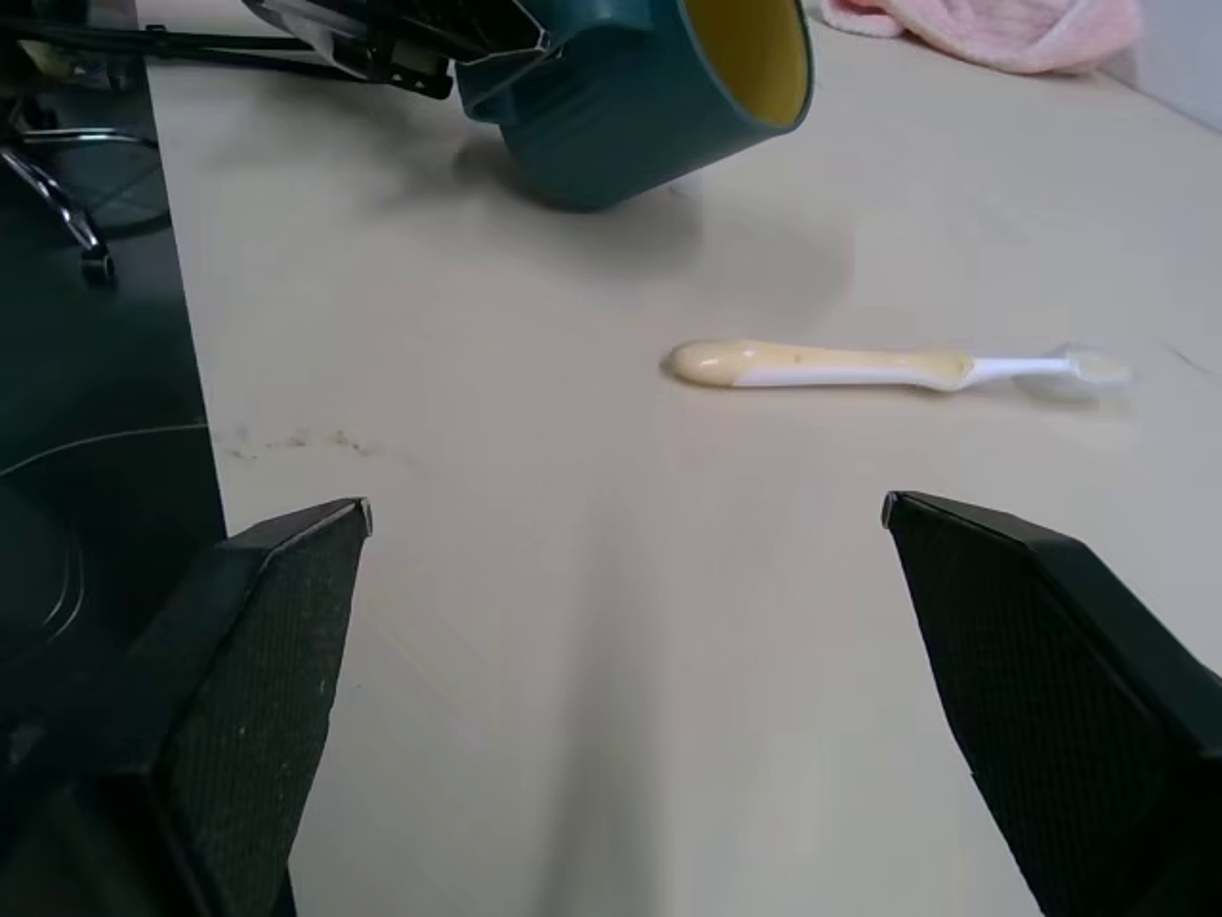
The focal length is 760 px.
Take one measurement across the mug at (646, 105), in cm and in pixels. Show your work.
Physical size ≈ 12.3 cm
Edges: (464, 105), (808, 105)
Size in pixels = 808 − 464 = 344 px
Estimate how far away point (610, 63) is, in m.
0.234
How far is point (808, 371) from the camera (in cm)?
26.0
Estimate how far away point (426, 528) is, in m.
0.201
